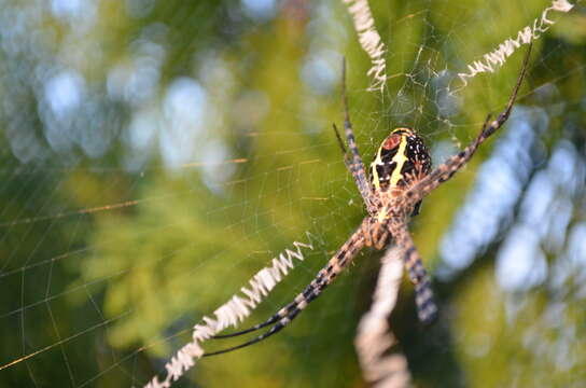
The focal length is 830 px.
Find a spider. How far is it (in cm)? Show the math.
Position in the image: (385, 208)
Edge pixels: (217, 354), (530, 43)
Size in the image = √((530 - 217)² + (354 - 43)²) = 441 px
Actual size ≈ 6.0 cm
Distance from the camera = focal length · actual size / size in the image = 830 · 6.0 / 441 = 11.3 cm
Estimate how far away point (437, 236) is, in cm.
9.9
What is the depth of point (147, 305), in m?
0.10
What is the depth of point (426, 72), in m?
0.10
